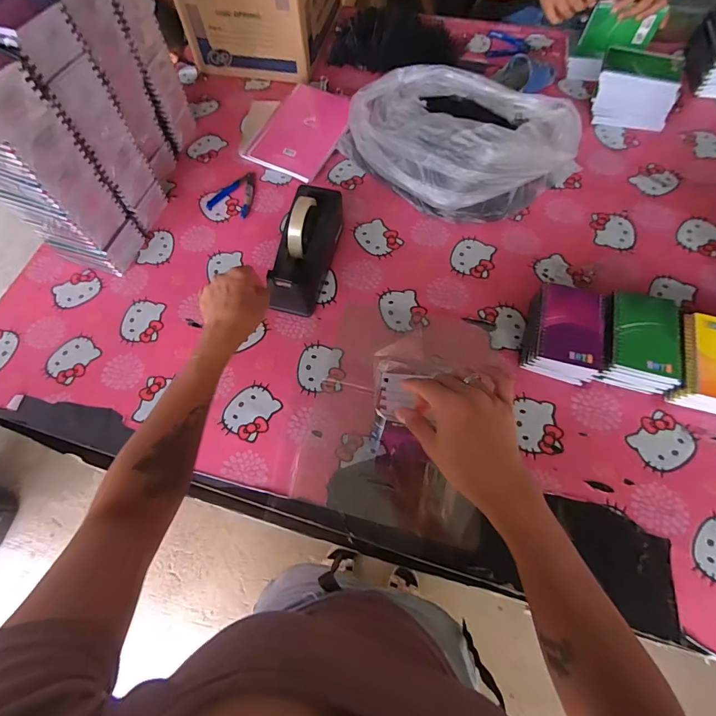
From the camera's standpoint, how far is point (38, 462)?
140.4 cm

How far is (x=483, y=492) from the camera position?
353 millimetres

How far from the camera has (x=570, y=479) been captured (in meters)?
0.587

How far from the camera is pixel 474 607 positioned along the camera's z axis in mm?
1260

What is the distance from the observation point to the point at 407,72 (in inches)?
30.82

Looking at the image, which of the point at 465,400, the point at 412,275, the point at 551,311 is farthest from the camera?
the point at 412,275

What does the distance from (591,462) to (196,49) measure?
3.910 ft

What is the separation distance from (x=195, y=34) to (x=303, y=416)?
93.9 centimetres

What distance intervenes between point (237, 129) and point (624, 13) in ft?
2.779

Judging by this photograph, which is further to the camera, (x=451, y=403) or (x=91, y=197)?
(x=91, y=197)

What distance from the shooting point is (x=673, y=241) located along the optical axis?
753mm

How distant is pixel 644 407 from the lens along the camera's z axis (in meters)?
0.628

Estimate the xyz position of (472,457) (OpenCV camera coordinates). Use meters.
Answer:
(0.095, 0.084, 0.355)

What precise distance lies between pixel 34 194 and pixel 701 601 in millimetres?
1025

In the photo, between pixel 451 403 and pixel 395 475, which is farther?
pixel 395 475

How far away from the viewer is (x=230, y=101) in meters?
0.926

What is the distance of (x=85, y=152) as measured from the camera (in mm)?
571

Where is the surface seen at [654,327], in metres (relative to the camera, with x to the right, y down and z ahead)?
(0.427, -0.046, 0.623)

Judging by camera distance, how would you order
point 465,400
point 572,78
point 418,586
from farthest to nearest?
1. point 418,586
2. point 572,78
3. point 465,400

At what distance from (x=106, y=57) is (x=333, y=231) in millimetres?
449

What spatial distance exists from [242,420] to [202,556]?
1018mm

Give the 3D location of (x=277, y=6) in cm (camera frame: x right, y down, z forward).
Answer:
(-17.0, -72.7, 79.8)

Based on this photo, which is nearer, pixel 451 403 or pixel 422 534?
pixel 451 403
